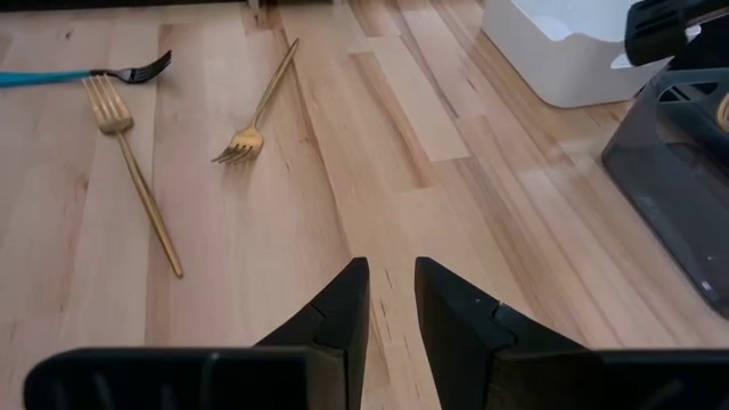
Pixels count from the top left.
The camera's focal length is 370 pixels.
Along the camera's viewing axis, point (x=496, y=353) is 6.2 cm out.
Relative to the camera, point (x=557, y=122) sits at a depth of 38.4 cm.
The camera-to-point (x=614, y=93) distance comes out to 39.3 cm.
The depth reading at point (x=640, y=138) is 30.9 cm.
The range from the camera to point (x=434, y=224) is 29.3 cm.
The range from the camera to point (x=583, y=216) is 31.3 cm.
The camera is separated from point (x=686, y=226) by 28.1 cm.
